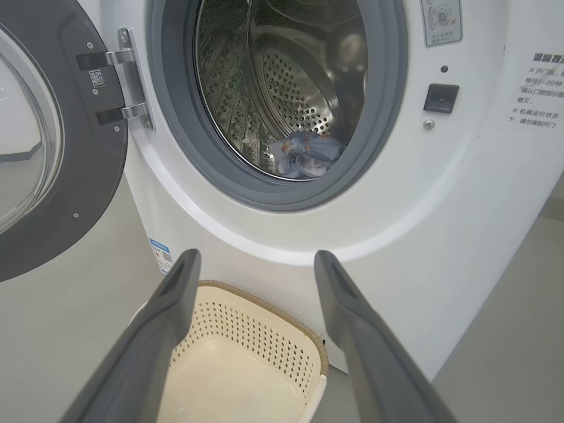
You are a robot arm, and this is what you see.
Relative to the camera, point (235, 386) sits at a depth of 19.1 inches.
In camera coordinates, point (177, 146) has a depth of 18.2 inches.
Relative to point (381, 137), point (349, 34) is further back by 11.2 inches.
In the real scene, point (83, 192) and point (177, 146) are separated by 6.5 inches, point to point.
